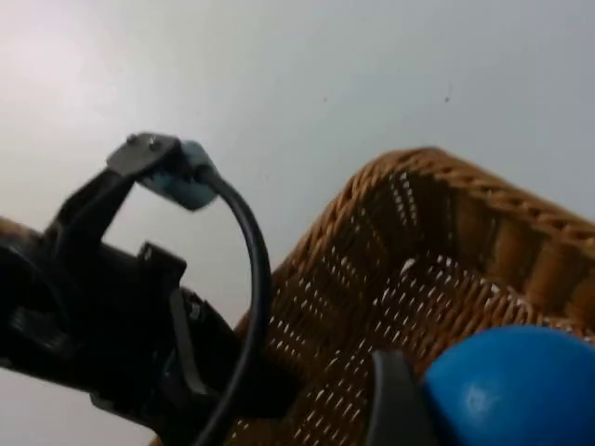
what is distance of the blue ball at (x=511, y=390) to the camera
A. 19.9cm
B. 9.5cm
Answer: B
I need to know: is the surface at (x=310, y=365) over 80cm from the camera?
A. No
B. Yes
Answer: A
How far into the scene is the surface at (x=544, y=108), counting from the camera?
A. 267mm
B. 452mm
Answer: B
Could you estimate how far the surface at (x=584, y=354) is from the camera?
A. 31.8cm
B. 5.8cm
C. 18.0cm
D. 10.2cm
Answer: D
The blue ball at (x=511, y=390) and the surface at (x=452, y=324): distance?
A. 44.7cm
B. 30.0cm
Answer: B
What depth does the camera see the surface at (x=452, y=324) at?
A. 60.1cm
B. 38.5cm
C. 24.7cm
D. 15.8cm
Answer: B
